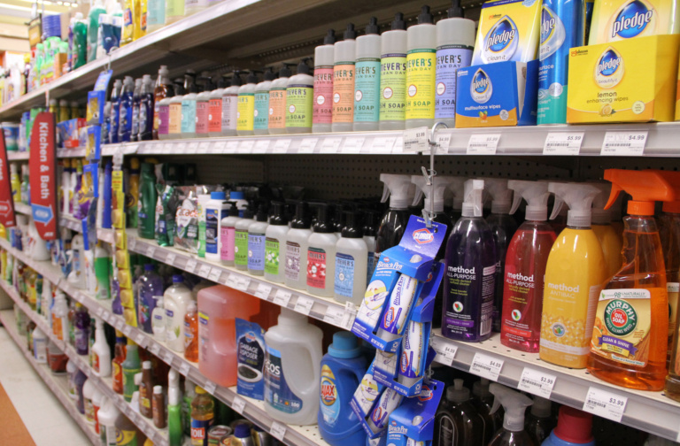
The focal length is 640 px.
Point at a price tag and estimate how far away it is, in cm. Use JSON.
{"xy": [605, 403], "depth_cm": 83.1}
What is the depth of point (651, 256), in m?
0.84
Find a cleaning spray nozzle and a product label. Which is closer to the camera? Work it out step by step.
Cleaning spray nozzle: at (510, 406), depth ≈ 97.3 cm
Product label: at (624, 325), depth ≈ 83.8 cm
Depths: 83.8 < 97.3
Closer: product label
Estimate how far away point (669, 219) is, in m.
0.89
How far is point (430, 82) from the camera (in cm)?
105.6
